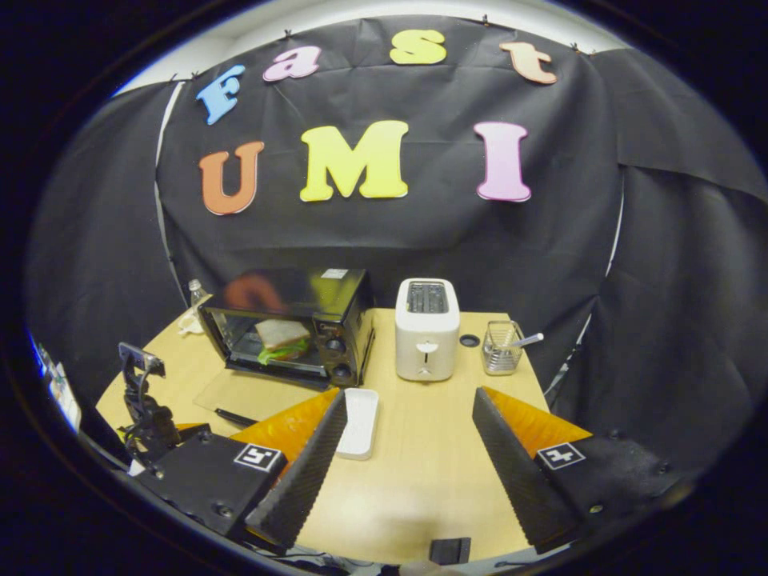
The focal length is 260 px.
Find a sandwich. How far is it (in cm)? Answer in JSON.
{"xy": [285, 334], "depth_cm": 50.0}
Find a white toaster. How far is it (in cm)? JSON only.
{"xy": [426, 298], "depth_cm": 52.4}
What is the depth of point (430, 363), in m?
0.471
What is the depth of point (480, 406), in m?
0.126
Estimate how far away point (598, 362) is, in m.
0.683
